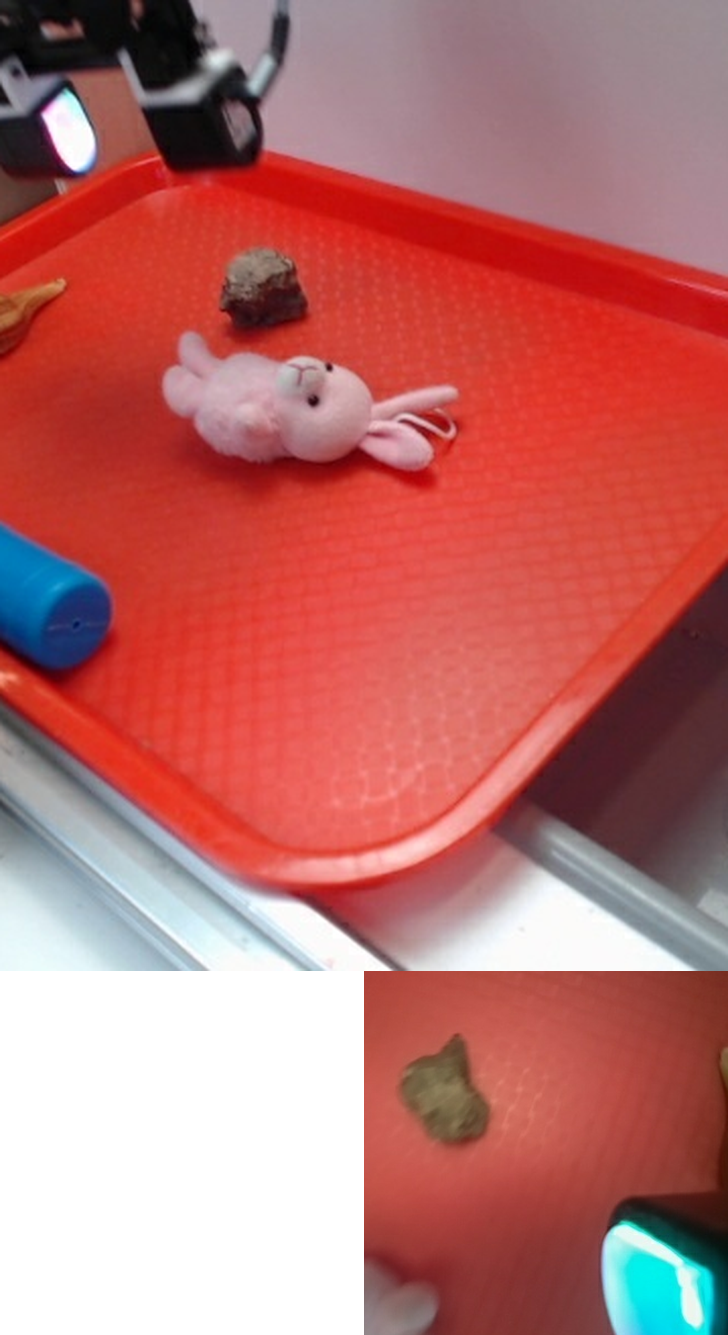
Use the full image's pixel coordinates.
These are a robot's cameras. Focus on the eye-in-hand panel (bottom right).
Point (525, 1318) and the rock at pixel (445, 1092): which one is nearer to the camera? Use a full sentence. In this photo, of point (525, 1318) and the rock at pixel (445, 1092), the one closer to the camera is the rock at pixel (445, 1092).
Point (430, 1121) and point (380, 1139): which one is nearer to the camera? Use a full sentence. In this photo, of point (430, 1121) and point (380, 1139), the one closer to the camera is point (430, 1121).
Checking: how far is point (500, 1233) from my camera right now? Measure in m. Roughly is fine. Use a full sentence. Seen from the camera, point (500, 1233) lies at a depth of 0.15 m.
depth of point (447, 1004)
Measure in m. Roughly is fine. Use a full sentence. In camera coordinates, point (447, 1004) has a depth of 0.15 m.
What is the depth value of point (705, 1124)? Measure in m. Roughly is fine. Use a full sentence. The distance from the camera to point (705, 1124) is 0.16 m.
